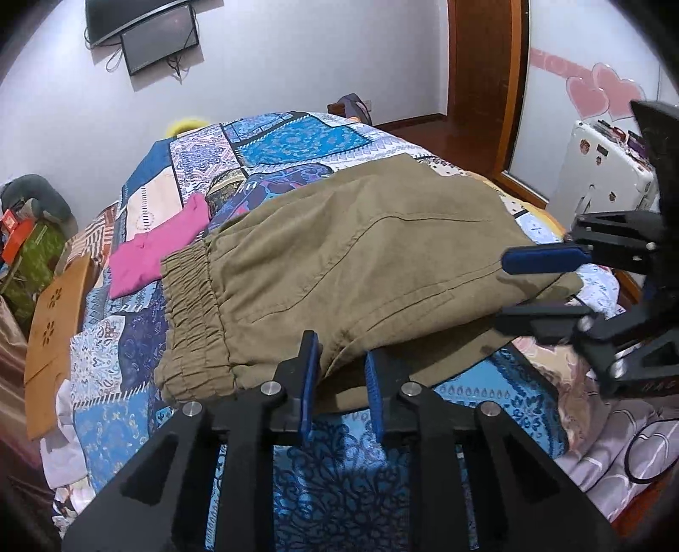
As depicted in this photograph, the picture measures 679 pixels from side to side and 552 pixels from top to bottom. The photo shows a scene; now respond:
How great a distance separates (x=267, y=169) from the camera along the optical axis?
40.9 centimetres

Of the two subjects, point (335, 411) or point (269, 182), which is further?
point (269, 182)

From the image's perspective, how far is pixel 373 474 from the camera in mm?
101

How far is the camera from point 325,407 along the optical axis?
0.425 feet

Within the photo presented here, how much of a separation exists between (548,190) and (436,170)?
3.704ft

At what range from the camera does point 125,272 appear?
381 millimetres

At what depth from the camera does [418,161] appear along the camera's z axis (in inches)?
16.02

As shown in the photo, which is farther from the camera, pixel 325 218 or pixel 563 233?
pixel 563 233

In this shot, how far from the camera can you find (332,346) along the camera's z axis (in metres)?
0.12

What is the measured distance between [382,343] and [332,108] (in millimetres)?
1096

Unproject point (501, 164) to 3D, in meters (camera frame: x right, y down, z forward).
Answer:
(0.910, -0.617, 1.178)

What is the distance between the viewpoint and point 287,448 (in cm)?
11.9

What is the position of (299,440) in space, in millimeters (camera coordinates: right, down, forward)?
(-12, 49, 65)

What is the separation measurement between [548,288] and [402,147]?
407 millimetres

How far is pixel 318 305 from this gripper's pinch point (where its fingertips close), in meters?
0.03

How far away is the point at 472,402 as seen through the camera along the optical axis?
12.0cm

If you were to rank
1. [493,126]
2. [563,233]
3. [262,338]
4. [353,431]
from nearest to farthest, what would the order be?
[353,431] → [262,338] → [563,233] → [493,126]

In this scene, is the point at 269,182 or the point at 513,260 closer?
the point at 513,260

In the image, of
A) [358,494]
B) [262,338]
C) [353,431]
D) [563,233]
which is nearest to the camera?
[358,494]

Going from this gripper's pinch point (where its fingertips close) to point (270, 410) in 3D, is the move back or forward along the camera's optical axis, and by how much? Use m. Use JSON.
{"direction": "back", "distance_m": 0.061}

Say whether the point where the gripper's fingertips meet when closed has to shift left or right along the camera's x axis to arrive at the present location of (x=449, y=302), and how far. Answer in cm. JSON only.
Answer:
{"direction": "right", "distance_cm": 5.9}

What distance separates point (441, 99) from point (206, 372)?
2.63m

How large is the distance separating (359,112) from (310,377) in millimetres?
1708

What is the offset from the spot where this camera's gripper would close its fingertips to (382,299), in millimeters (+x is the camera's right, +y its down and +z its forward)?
(22, -21, 4)

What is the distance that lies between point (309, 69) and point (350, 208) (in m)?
1.62

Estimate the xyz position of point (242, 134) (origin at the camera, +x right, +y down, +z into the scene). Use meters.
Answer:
(-0.278, -0.395, 0.625)

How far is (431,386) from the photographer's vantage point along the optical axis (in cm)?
12.9
